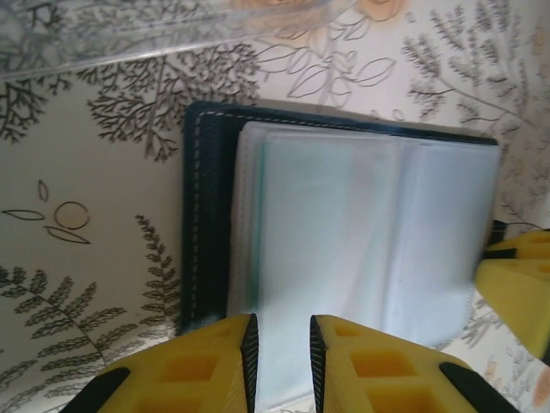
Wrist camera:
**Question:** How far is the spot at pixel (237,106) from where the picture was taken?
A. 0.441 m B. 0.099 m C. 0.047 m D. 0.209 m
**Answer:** B. 0.099 m

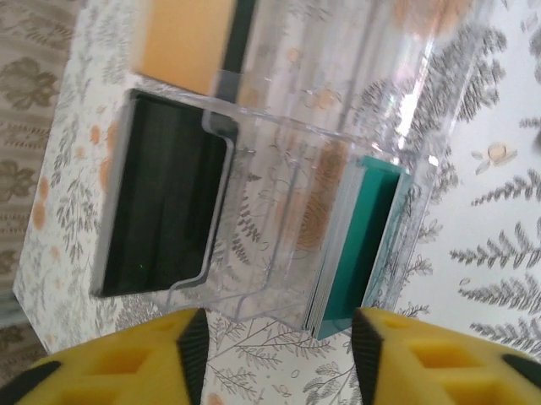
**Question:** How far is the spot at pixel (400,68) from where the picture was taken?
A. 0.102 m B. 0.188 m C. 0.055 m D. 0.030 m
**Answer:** B. 0.188 m

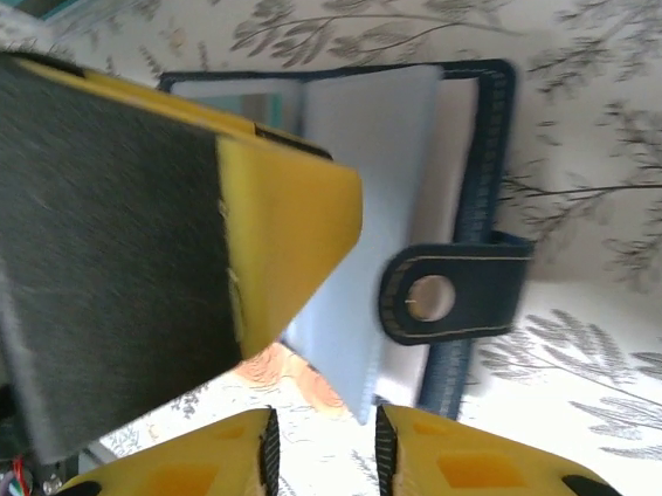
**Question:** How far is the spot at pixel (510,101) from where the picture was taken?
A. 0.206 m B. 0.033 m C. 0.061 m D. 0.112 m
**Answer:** D. 0.112 m

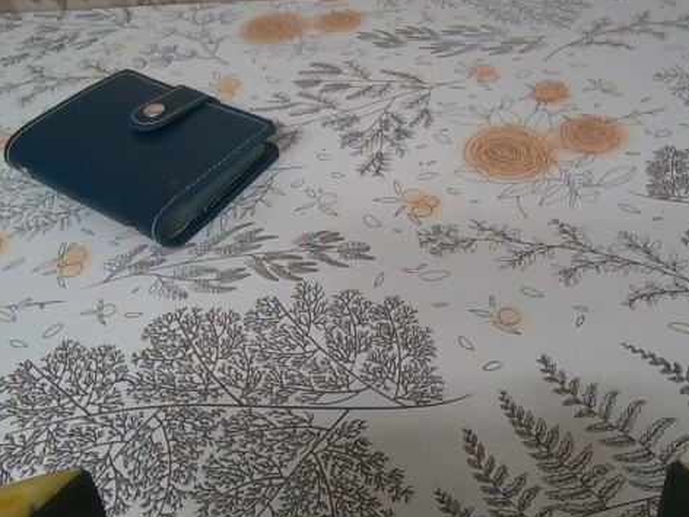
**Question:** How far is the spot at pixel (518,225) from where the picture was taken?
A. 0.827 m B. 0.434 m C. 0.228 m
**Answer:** C. 0.228 m

